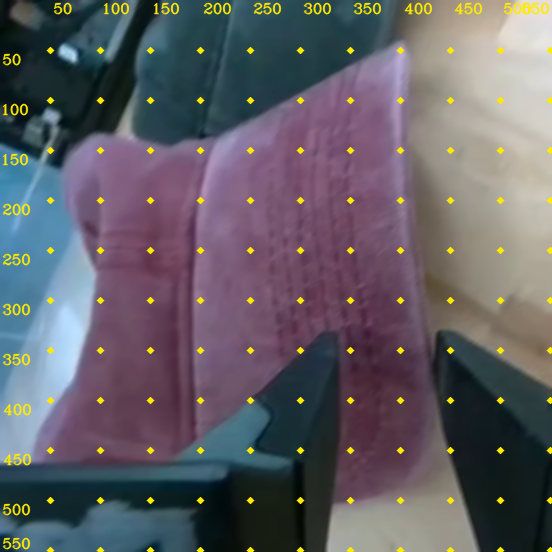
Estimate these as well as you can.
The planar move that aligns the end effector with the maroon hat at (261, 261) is 3.6 cm to the left and 0.9 cm up.
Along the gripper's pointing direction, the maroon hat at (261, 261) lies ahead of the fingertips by 3.9 cm.
